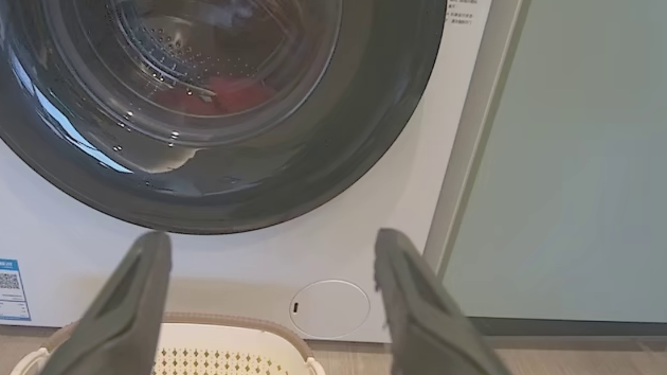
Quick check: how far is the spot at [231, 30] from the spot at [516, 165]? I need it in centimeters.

37.0 cm

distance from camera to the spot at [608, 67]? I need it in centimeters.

59.3 cm

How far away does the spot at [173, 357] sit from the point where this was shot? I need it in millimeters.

610 mm

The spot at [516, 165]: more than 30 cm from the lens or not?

Yep

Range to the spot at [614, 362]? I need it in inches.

33.8 in

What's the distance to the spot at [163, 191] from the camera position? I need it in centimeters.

57.7 cm

